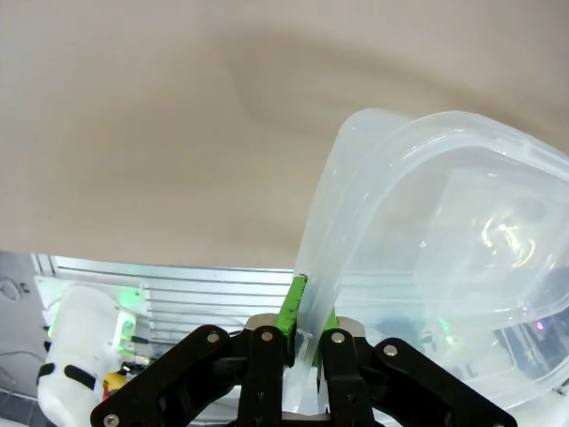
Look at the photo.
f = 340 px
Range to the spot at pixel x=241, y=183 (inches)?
13.3 in
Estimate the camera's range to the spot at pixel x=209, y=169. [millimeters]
325 mm
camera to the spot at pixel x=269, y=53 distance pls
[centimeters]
27.4 cm
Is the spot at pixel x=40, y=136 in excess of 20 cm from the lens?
yes
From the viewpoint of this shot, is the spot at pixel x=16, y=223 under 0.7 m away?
yes
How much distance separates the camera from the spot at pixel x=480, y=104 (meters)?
0.319 m
